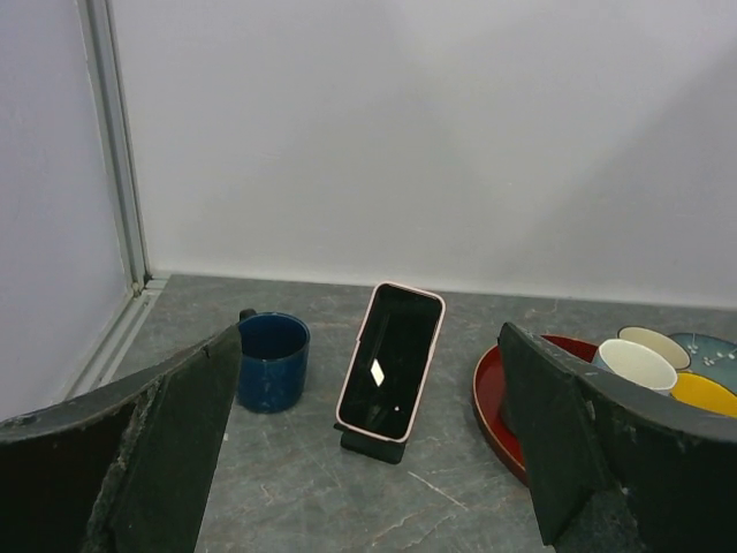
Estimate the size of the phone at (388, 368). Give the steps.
Physical span ≈ 15.0 cm
Opposite edges: (369, 435), (412, 288)
Span in pixels = √((412 - 369)² + (435 - 288)²) = 153 px
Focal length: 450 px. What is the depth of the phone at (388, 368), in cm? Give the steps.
Depth = focal length · physical span / span in pixels = 450 · 15.0 / 153 = 44.1 cm
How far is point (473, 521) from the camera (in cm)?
43.8
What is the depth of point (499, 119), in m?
0.696
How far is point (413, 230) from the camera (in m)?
0.777
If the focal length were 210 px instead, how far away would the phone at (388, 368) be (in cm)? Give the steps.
Depth = focal length · physical span / span in pixels = 210 · 15.0 / 153 = 20.6 cm
